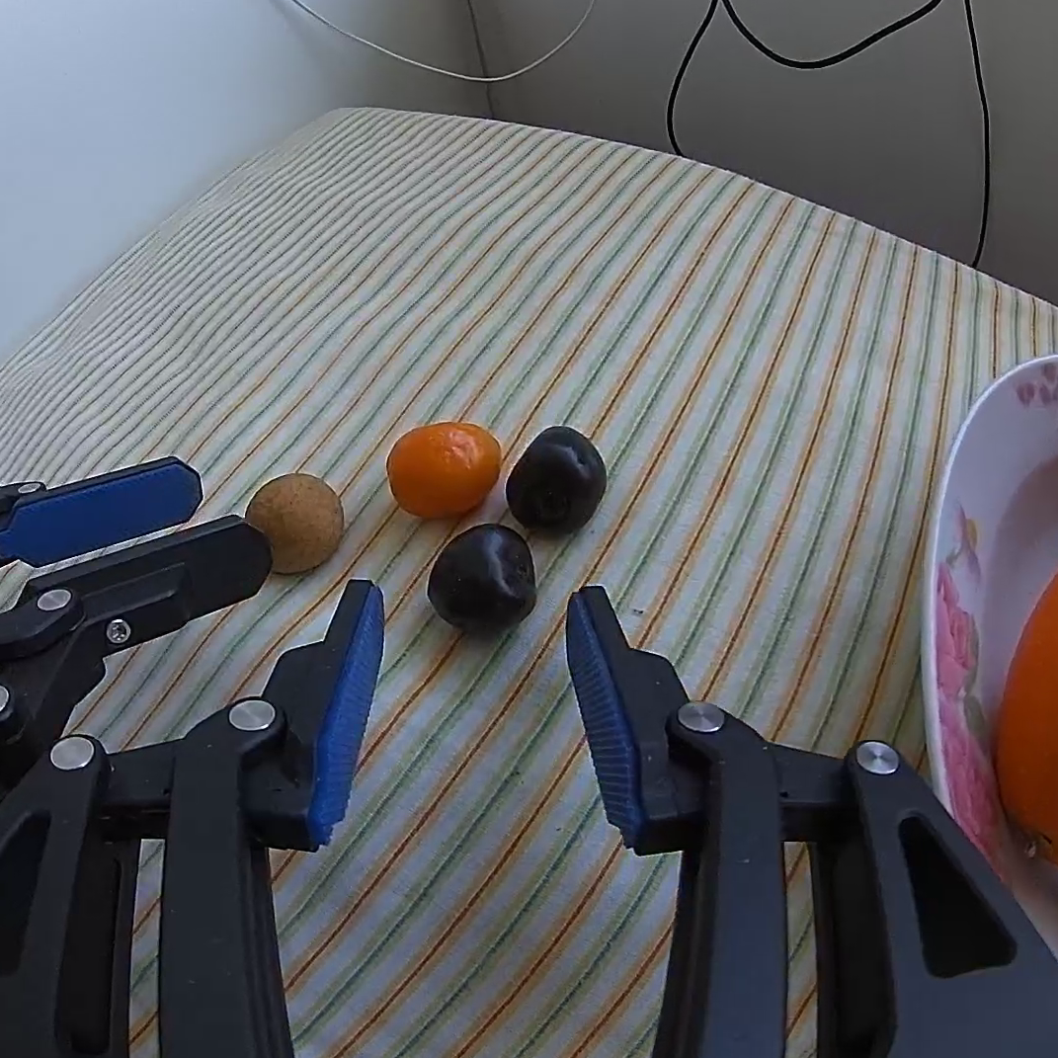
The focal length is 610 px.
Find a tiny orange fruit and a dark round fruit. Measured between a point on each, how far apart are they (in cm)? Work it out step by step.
Tiny orange fruit: pixel (445, 467), depth ≈ 14.8 cm
Dark round fruit: pixel (554, 489), depth ≈ 13.8 cm
Difference across the image ≈ 2.6 cm
Depth difference = 14.8 - 13.8 = 1.0 cm
Distance = sqrt(difference across the image^2 + depth difference^2) = sqrt(2.6^2 + 1.0^2) = 2.8 cm
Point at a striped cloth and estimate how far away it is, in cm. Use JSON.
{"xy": [769, 365], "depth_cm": 16.5}
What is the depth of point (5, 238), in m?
0.24
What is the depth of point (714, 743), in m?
0.07
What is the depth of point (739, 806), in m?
0.06
